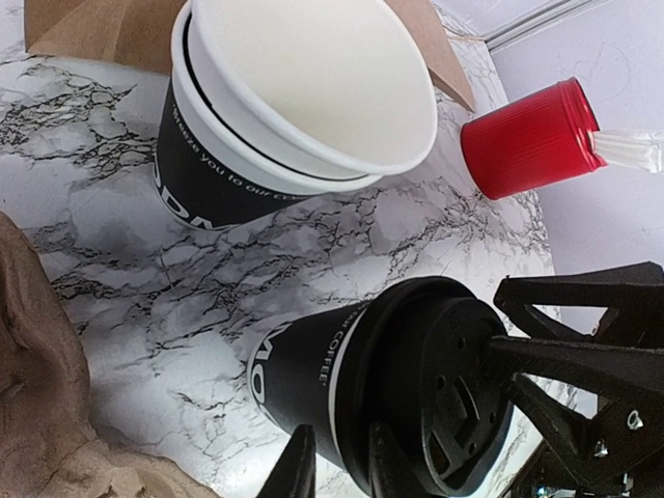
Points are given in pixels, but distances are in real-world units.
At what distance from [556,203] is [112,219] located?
654 millimetres

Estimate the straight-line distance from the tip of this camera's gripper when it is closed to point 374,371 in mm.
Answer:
22

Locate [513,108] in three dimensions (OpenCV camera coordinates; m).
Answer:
(0.196, -0.166, 0.337)

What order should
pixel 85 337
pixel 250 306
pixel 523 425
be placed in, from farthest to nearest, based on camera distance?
pixel 523 425 → pixel 250 306 → pixel 85 337

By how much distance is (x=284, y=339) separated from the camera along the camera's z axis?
147 millimetres

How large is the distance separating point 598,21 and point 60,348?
0.832m

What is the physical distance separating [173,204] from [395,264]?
175mm

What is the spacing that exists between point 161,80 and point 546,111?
347 millimetres

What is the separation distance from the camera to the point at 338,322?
122 millimetres

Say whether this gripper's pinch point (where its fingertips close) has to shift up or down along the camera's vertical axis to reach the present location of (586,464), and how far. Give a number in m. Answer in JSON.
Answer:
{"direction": "down", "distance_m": 0.026}

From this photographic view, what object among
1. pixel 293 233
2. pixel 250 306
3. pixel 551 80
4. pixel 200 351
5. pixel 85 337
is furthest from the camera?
pixel 551 80

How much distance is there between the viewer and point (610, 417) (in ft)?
0.308

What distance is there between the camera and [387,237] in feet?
0.895

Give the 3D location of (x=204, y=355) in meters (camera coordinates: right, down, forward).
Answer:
(-0.071, 0.053, 0.172)

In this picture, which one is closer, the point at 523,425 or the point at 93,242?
the point at 93,242

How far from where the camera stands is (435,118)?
11.3 centimetres

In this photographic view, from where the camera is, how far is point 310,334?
0.428ft

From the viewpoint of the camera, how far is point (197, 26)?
63mm

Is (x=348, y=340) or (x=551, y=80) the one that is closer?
(x=348, y=340)

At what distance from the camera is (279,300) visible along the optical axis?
205 millimetres

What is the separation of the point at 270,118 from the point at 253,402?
16.1 cm

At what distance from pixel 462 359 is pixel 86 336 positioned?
16.4cm

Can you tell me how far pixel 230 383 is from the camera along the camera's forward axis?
177 millimetres

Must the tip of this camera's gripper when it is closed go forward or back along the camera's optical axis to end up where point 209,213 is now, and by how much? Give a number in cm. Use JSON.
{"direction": "forward", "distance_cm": 4.8}

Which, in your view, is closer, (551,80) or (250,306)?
(250,306)

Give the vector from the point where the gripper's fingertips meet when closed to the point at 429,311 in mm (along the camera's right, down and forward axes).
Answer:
(27, -36, 13)

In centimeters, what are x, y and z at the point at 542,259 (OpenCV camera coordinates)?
(32.3, 0.6, 49.2)
